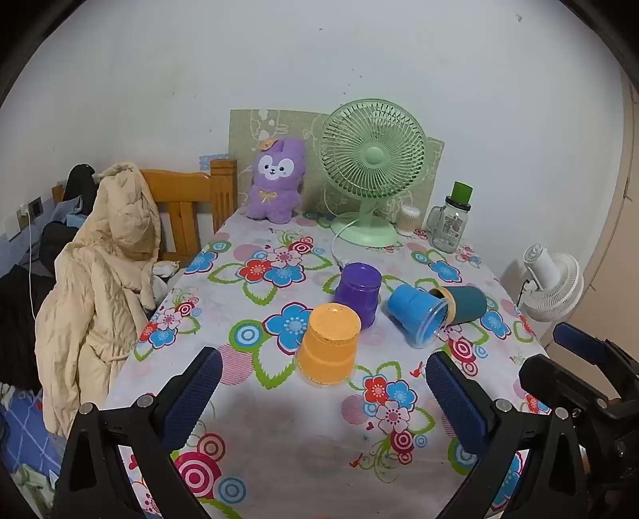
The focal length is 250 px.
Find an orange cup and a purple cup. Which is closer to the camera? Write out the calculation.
Orange cup: at (324, 357), depth ≈ 24.0 cm
Purple cup: at (358, 289), depth ≈ 30.1 cm
Depths: 24.0 < 30.1
Answer: orange cup
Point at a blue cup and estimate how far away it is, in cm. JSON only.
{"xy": [420, 312], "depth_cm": 30.4}
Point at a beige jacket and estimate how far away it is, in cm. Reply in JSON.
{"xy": [123, 226], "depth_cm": 46.4}
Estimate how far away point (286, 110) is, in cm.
52.5
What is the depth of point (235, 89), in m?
0.48
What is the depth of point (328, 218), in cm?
66.2
